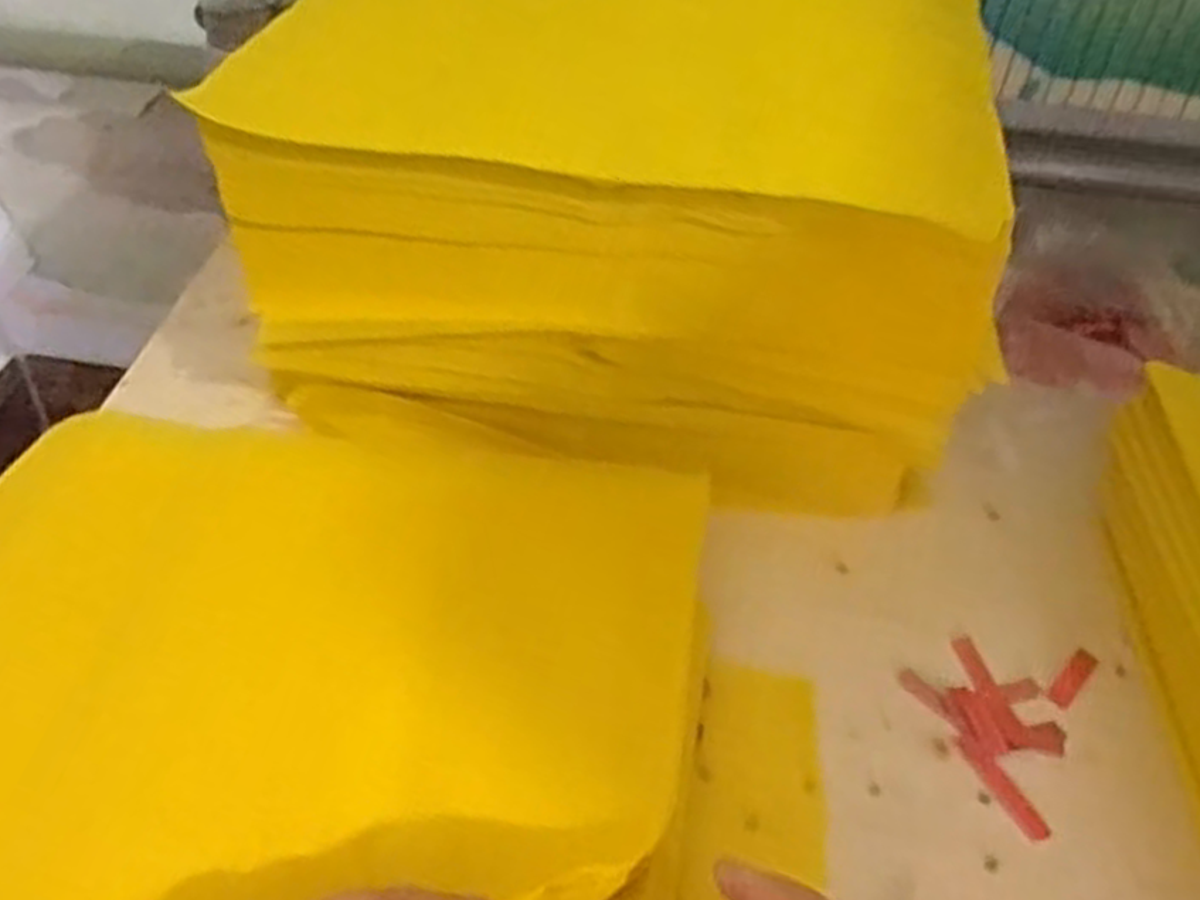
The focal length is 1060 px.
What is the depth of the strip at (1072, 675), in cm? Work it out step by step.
Edges: (1091, 653), (1053, 702)
Actual size ≈ 3.0 cm
Apparent size = √((1091 − 1053)² + (702 − 653)²) = 62 px
Distance = focal length × actual size / apparent size = 1060 × 3.0 / 62 = 51.3 cm
